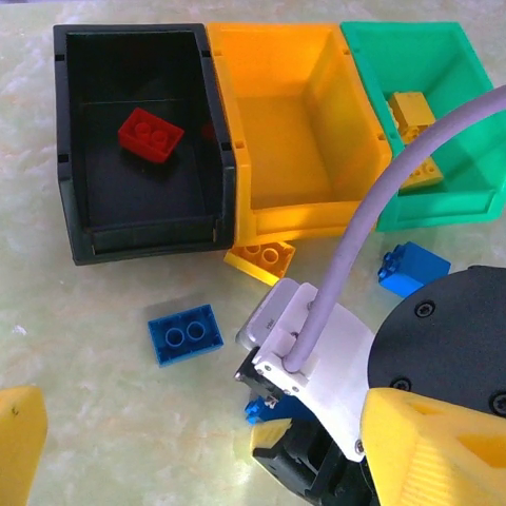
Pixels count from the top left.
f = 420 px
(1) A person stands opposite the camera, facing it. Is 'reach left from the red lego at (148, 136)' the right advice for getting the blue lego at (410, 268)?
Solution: Yes
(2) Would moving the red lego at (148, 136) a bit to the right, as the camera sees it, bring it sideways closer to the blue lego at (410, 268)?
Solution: Yes
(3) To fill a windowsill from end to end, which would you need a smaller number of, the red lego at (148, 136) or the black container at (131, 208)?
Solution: The black container
